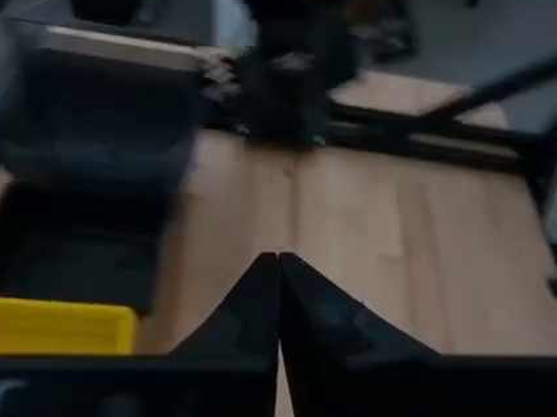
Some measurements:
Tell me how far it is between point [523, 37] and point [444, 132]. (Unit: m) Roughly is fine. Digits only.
2.39
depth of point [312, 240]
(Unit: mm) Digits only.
521
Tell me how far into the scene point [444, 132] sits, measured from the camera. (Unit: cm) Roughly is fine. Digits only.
64
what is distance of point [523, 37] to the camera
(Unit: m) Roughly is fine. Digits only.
2.54
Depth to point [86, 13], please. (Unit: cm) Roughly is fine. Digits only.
209
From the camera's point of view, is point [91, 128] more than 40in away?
No.
